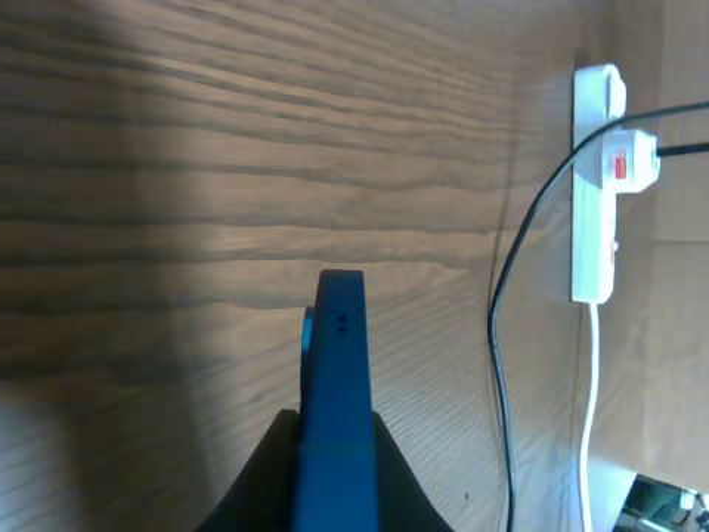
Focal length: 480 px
### How far would I have to move to get from the spot at 315,84 to the spot at 48,145 in a straight line? [cm] Answer in JSON.
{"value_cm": 10.1}

### Looking at this photo, what's the depth of the spot at 674,390? [cm] Answer in JSON.
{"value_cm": 80.7}

### Say how far the spot at 489,401 is from the spot at 312,31. [cm] Answer in JSON.
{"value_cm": 26.1}

### Depth to the spot at 315,84, please. [cm] Answer in JSON.
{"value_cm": 18.4}

